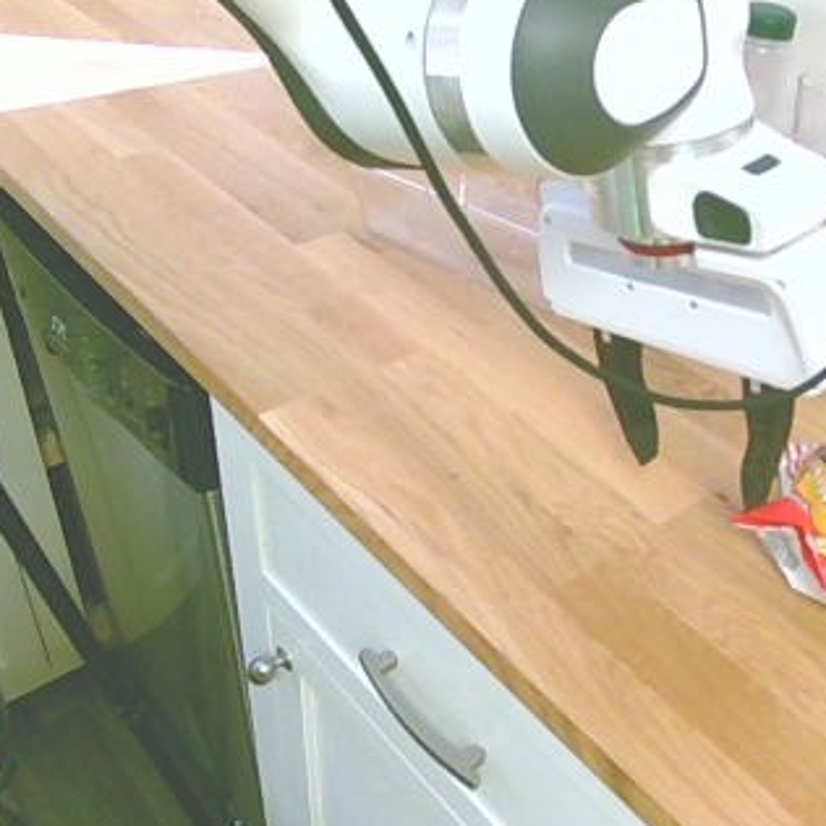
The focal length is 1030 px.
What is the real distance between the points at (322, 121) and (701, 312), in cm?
20.6
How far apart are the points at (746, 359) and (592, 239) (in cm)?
11.3
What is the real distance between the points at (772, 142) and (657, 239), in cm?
7.3
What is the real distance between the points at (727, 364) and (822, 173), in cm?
10.6
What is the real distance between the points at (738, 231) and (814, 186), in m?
0.043
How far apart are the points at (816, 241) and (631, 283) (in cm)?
11.3
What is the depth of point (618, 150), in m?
0.404
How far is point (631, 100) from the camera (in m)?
0.397
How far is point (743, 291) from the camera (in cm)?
50.2
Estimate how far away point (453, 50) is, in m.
0.393
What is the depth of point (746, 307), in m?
0.504
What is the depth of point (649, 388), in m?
0.624
